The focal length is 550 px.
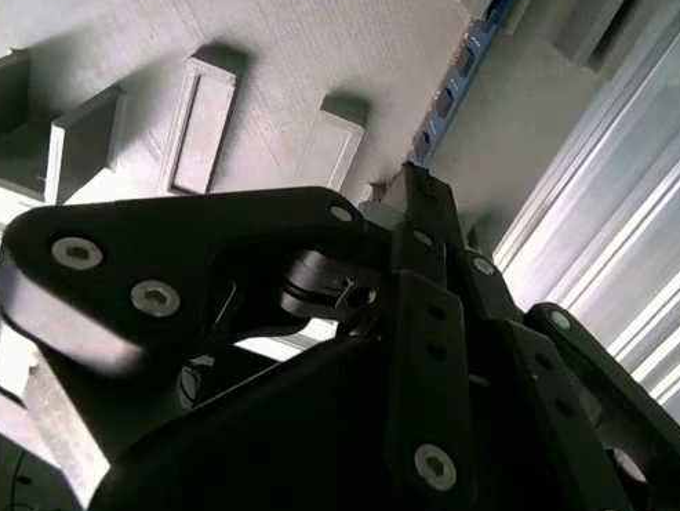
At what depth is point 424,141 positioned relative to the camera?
19.4cm

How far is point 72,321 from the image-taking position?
0.071 metres

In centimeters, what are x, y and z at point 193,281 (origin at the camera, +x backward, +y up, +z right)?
(-8.3, -0.4, -2.1)

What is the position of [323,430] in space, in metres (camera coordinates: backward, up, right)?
(-0.074, -0.023, -0.002)

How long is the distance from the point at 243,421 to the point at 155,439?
1.1 cm

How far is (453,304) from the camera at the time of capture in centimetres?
10.1

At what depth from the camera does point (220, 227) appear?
3.79 inches

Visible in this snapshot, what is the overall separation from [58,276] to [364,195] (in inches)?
6.14

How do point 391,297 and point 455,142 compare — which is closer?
point 391,297

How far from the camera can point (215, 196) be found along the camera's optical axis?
0.343ft

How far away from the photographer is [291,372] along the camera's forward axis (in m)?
0.081

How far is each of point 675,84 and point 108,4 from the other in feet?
0.670

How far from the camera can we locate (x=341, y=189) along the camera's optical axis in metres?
0.221

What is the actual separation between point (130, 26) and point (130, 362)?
0.522 ft

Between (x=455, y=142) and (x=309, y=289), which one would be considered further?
(x=455, y=142)

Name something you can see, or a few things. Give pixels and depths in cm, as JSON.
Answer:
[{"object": "grey fixture tray", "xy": [286, 8], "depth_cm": 18.4}]

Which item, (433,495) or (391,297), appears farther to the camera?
(391,297)

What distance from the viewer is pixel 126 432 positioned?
0.069m
